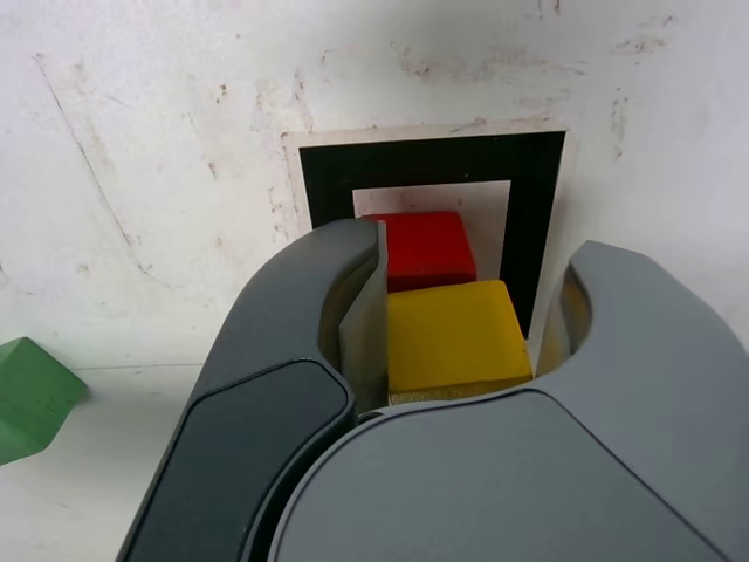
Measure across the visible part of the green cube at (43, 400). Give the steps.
Real size ≈ 4.8 cm
Edges: (43, 349), (43, 449)
Size in the image = 449 − 349 = 100 px
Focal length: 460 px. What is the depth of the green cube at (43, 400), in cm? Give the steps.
Depth = focal length × real size ÷ size in the image = 460 × 4.8 ÷ 100 = 22.1 cm
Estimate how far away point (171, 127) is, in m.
0.162
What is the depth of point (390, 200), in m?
0.180
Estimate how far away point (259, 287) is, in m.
0.093
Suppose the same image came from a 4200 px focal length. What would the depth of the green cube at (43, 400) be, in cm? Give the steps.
Depth = focal length × real size ÷ size in the image = 4200 × 4.8 ÷ 100 = 201.6 cm
